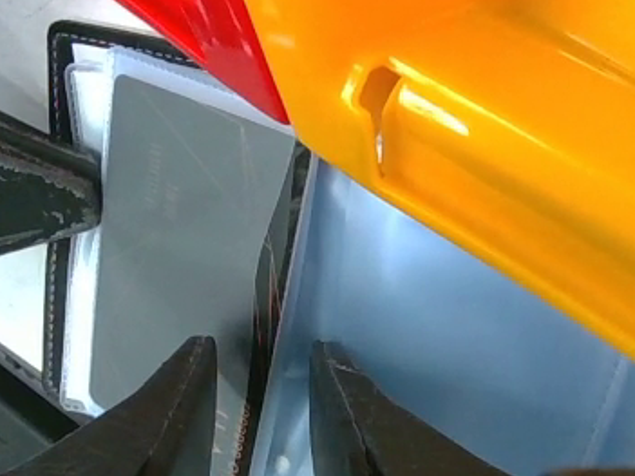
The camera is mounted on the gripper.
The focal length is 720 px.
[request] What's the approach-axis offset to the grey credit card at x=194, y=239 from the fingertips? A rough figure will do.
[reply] 2 cm along the approach axis.
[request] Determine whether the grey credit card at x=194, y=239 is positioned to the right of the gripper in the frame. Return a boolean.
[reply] False
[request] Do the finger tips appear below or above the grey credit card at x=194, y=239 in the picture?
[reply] In the picture, the finger tips are below the grey credit card at x=194, y=239.
